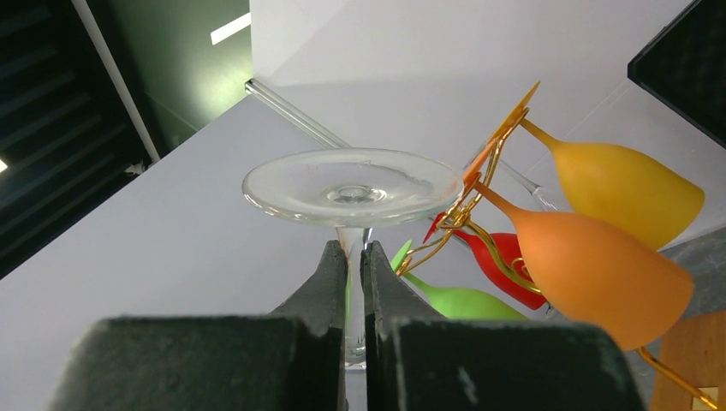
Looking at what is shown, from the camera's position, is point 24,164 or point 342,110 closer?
point 342,110

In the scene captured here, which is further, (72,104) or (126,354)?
(72,104)

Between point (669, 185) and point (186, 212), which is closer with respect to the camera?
point (669, 185)

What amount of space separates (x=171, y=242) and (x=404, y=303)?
826mm

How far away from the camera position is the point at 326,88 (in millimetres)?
868

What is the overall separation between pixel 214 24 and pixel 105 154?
4.596ft

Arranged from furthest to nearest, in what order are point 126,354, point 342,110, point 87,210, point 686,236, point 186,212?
point 87,210 > point 342,110 > point 186,212 > point 686,236 > point 126,354

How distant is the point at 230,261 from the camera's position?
80.1 cm

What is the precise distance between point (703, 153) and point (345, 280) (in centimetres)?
62.5

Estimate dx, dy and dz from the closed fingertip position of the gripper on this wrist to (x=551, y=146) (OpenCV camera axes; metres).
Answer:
(0.184, -0.074, 0.203)

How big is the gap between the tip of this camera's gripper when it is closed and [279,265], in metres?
0.699

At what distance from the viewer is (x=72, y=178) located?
2.051 metres

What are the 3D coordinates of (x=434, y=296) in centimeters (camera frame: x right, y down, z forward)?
(8.5, 10.4, 42.8)

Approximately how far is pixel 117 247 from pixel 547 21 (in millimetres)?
880

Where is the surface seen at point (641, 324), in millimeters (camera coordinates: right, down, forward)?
(189, 79, 247)

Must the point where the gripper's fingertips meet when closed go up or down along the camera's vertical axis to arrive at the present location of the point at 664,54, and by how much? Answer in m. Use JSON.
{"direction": "up", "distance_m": 0.189}

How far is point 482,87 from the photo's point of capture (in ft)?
2.077

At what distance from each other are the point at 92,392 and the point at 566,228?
303 mm

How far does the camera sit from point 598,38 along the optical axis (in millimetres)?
482

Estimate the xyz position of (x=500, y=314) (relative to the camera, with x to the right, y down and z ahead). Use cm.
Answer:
(15.2, 11.8, 40.2)

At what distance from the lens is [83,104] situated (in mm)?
1835

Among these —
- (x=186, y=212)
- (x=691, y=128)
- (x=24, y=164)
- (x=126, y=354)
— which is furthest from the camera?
(x=24, y=164)

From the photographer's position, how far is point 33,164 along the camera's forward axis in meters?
1.812

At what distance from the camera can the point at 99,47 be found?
1.607 m

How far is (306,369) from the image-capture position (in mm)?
42

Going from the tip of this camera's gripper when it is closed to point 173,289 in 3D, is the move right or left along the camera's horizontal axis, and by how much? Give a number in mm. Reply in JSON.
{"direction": "left", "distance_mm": 382}

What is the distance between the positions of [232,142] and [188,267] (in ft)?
1.092
